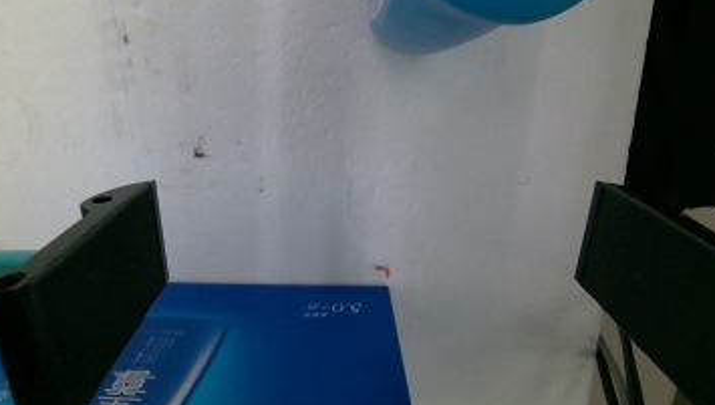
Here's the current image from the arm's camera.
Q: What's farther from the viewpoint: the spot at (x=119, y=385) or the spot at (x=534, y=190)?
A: The spot at (x=534, y=190)
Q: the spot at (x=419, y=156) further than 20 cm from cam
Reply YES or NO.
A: YES
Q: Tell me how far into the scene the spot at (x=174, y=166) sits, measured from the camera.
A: About 25.8 cm
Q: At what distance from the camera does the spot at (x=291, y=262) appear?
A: About 27.9 cm
